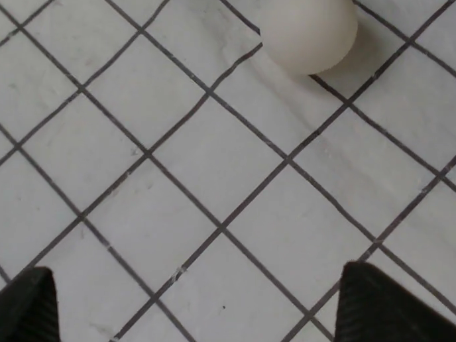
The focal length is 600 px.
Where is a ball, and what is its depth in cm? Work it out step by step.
Location: (308, 18)
Edge pixels: (264, 49), (354, 4)
Size in the image = √((354 - 264)² + (49 - 4)²) = 101 px
True size ≈ 3.8 cm
Depth = focal length · true size / size in the image = 600 · 3.8 / 101 = 22.6 cm
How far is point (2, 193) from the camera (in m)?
0.255
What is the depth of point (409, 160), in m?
0.235
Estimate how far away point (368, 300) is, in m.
0.101
